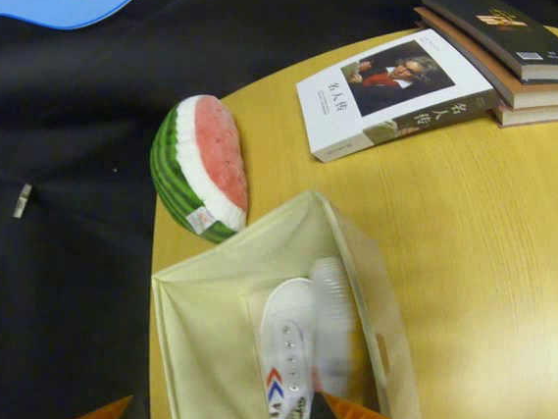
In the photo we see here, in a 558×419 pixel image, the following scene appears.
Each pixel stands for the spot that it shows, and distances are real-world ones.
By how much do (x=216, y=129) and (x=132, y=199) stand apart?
61.2 centimetres

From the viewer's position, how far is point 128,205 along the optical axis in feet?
3.206

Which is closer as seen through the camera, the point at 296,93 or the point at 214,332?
the point at 214,332

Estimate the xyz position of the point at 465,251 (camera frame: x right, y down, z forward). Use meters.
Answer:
(0.217, 0.042, 0.327)

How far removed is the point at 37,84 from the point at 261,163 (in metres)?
0.603

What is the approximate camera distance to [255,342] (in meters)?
0.380

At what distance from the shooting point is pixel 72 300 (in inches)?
29.59

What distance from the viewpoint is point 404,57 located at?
398mm

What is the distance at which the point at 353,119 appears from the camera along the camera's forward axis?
1.387ft

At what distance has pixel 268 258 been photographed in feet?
1.071

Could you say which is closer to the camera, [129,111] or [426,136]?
[426,136]

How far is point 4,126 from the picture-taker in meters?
0.614

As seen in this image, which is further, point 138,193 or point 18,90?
point 138,193

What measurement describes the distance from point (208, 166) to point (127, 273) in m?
0.674

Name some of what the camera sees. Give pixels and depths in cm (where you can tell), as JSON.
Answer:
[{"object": "white canvas shoe", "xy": [286, 332]}, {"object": "cream fabric storage box", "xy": [202, 371], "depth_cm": 28.5}, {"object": "watermelon-slice plush", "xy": [202, 165], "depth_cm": 45.8}, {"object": "white book", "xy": [393, 96], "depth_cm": 38.9}]

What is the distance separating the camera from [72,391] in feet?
2.028

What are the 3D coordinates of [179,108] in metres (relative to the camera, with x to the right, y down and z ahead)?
(-0.164, -0.212, 0.529)

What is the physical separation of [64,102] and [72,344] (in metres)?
0.766
